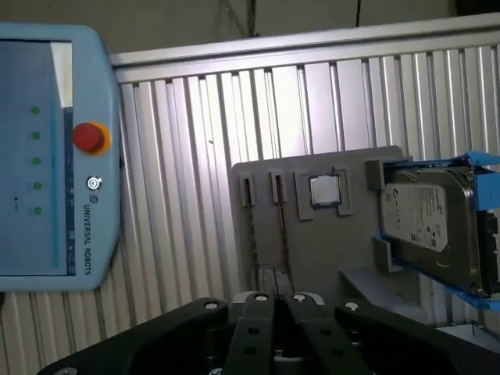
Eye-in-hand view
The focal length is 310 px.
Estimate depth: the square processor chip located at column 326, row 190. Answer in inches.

Looks like 14.1in.

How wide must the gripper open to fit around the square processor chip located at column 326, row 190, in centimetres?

It measures about 3.3cm.

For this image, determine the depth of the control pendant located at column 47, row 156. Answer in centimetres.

I'd estimate 33.9cm.

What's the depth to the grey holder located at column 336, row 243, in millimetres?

Close to 373mm.

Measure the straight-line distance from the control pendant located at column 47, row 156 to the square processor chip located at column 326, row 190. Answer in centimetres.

approx 31.6cm

